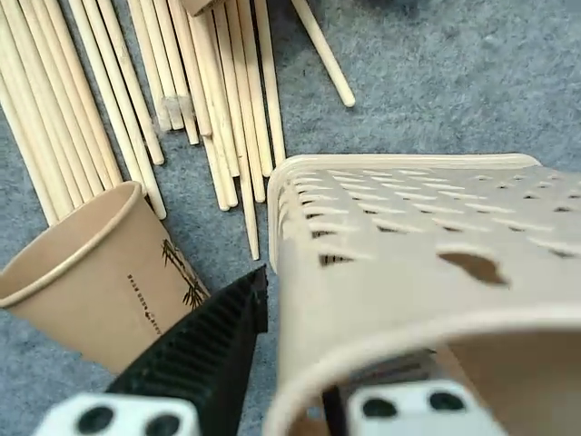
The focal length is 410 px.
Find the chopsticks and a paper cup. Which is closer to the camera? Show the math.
Chopsticks: at (83, 101), depth ≈ 20.1 cm
Paper cup: at (101, 273), depth ≈ 16.5 cm
Compare the depths: 16.5 < 20.1
Closer to the camera: paper cup
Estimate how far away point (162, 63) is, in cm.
19.7
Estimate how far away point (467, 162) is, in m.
0.21
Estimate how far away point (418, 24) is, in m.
0.20
